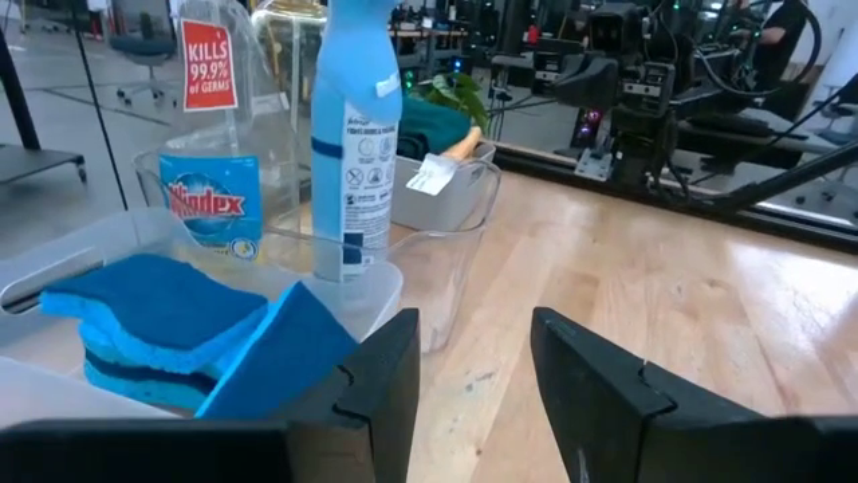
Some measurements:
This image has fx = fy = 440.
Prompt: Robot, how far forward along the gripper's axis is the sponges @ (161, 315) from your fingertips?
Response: approximately 9.9 centimetres

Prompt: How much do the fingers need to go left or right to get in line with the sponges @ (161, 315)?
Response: left 15.0 centimetres

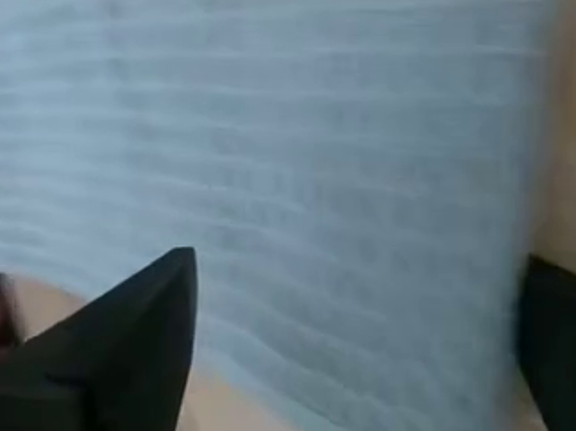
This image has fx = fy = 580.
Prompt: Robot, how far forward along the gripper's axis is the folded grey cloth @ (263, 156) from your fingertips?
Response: approximately 3.0 centimetres

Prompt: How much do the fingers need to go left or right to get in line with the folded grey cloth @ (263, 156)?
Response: left 2.0 centimetres

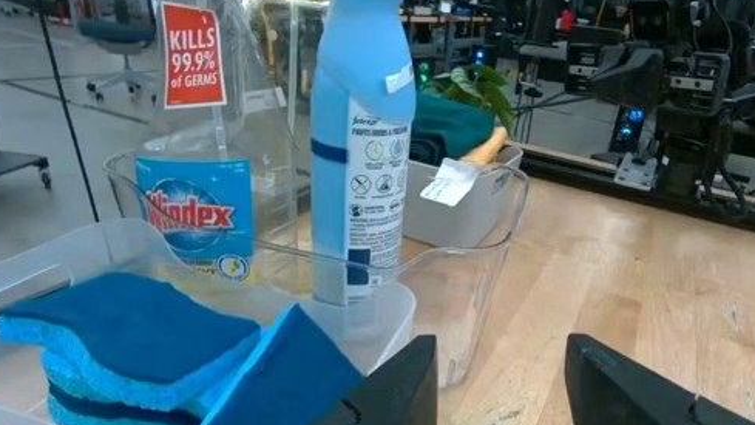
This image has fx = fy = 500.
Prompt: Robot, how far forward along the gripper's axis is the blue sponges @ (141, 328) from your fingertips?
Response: approximately 10.9 centimetres

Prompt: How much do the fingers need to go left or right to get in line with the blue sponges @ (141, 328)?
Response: left 15.4 centimetres

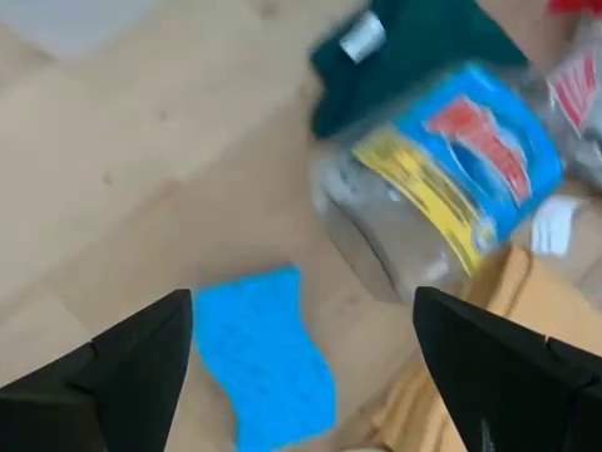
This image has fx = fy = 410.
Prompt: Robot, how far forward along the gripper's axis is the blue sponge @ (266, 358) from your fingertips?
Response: approximately 11.5 centimetres

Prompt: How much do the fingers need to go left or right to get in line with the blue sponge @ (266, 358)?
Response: left 0.8 centimetres

